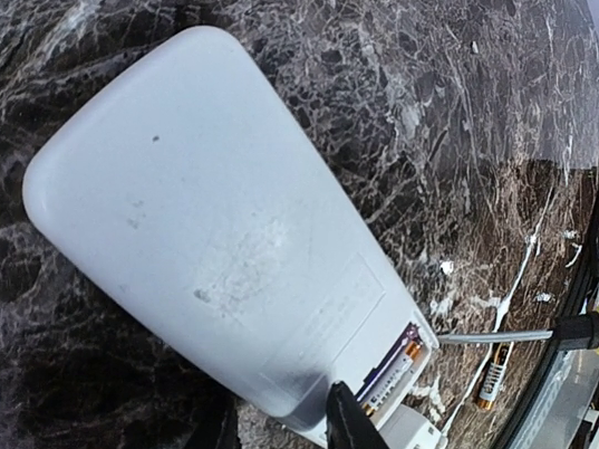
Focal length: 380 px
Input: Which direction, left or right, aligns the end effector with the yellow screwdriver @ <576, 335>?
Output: right
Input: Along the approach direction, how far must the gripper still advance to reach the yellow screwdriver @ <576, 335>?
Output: ~10 mm
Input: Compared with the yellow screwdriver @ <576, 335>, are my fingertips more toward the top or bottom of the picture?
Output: bottom
